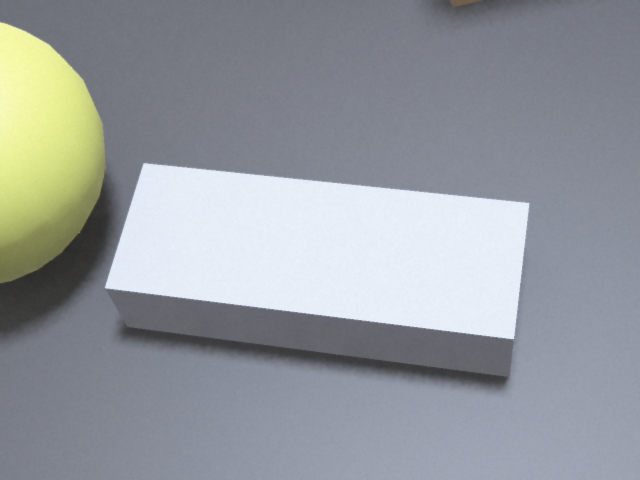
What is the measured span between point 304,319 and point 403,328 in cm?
2.6

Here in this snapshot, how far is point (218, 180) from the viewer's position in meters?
0.313

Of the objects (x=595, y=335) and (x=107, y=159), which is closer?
(x=595, y=335)

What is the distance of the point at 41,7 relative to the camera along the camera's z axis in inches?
15.16

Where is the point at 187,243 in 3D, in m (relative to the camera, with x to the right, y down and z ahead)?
(-0.036, 0.001, 0.304)

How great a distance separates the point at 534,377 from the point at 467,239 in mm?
42

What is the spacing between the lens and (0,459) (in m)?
0.304

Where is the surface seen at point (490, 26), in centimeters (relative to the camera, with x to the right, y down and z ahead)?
(5.5, -6.9, 36.1)

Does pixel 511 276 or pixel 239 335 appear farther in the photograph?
pixel 239 335

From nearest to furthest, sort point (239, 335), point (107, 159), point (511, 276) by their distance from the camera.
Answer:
point (511, 276) → point (239, 335) → point (107, 159)

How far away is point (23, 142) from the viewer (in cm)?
28.4

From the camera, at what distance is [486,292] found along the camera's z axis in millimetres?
287

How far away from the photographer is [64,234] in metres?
0.305

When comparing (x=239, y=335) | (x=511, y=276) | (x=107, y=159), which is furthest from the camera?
(x=107, y=159)

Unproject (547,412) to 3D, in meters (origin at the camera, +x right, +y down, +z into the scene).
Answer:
(0.060, 0.045, 0.295)

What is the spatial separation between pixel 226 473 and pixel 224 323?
0.040 m

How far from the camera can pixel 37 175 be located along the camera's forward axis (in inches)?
11.32

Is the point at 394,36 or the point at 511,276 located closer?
the point at 511,276

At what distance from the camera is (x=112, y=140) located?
13.92 inches

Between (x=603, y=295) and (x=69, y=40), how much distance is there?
0.635ft

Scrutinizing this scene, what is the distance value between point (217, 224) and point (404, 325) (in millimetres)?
59

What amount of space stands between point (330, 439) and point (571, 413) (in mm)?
64

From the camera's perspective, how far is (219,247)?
30.2 centimetres
